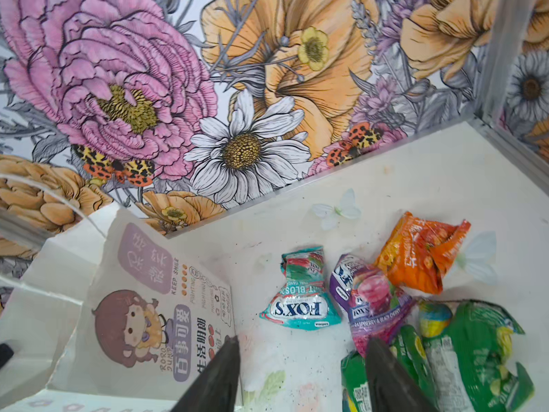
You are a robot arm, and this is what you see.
Prompt: If this photo were rotated a quarter turn clockwise, would the slippery orange packet seen at (417, 256) end up below or above the teal packet seen at (300, 308)?
Response: Below

Prompt: If the green packet seen at (467, 342) were moved across to the opposite side of the gripper, which way would it go in the image, left or right?
Response: Left

Prompt: If the photo is revealed on screen with an upward wipe, which of the green packet seen at (467, 342) or the slippery orange packet seen at (417, 256) shows up first?
Response: The green packet

Prompt: If the gripper moves right in the camera's view, relative to the slippery orange packet seen at (417, 256) is it heading toward it or away from it?
Response: Toward it

